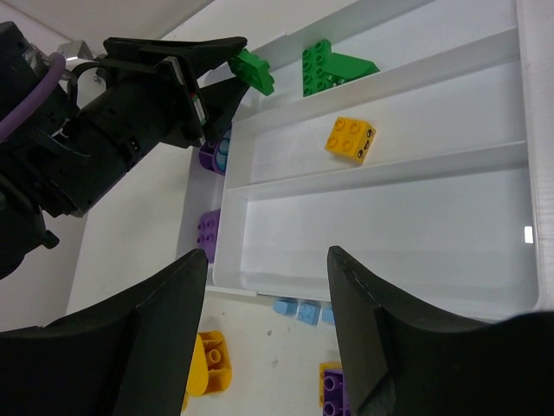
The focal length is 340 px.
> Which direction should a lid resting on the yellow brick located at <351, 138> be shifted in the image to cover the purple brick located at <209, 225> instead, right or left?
Left.
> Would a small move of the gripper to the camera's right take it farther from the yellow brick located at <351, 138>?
No.
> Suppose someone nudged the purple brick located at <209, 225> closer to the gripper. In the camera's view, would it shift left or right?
Right.
